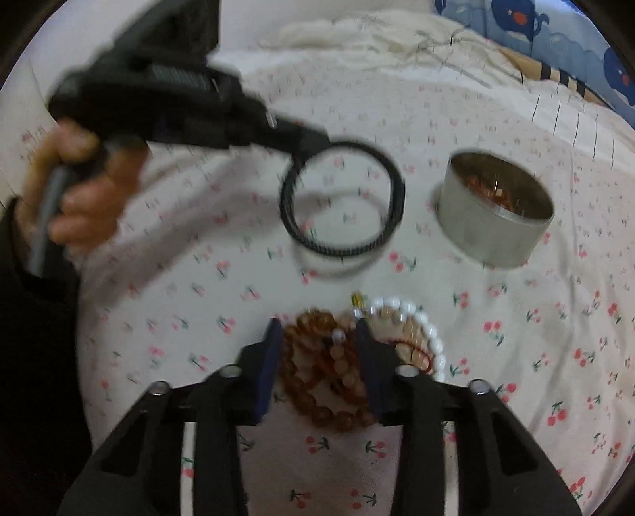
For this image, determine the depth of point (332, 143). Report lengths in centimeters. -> 14.1
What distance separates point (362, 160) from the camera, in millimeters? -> 238
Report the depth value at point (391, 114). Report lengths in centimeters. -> 29.5
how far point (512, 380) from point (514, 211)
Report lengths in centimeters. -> 15.1
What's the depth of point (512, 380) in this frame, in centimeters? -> 9.9
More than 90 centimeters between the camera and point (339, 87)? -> no
